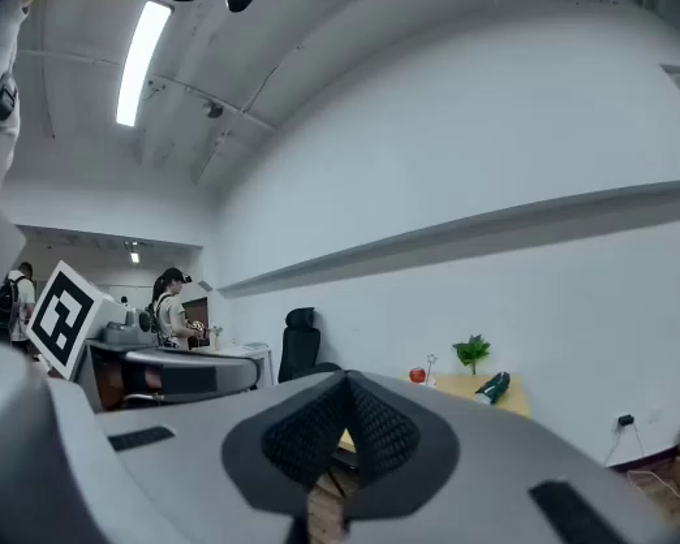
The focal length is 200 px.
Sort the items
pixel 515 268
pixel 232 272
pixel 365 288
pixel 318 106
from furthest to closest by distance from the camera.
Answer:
pixel 232 272 > pixel 318 106 > pixel 365 288 > pixel 515 268

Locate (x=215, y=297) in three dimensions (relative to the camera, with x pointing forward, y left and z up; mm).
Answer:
(2756, 1920, -389)

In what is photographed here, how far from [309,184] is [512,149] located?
133.6 cm

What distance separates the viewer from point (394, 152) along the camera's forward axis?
102.4 centimetres

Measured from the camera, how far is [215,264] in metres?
2.830

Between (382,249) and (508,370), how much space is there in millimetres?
965

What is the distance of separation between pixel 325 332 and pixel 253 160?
2.323 meters

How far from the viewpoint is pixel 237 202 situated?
2423 millimetres

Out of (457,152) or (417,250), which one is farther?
(417,250)

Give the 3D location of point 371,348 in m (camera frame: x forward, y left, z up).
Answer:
(1.203, -0.203, -0.489)

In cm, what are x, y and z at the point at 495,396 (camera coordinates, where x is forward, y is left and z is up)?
(51.6, -55.2, -44.6)

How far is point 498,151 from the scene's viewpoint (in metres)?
0.674

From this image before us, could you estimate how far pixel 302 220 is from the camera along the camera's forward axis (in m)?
1.476

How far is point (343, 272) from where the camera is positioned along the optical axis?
1.395 m

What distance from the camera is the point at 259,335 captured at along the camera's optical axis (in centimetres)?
208.0

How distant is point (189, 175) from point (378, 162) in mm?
3329

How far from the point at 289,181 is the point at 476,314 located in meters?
1.725

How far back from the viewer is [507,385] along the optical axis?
1.777 ft

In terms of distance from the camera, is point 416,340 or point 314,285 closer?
point 416,340

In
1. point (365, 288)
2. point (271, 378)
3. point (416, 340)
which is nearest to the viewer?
point (416, 340)

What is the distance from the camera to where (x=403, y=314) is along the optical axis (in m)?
1.091

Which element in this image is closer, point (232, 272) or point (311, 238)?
point (311, 238)

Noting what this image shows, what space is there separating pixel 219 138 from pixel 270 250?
156.9cm
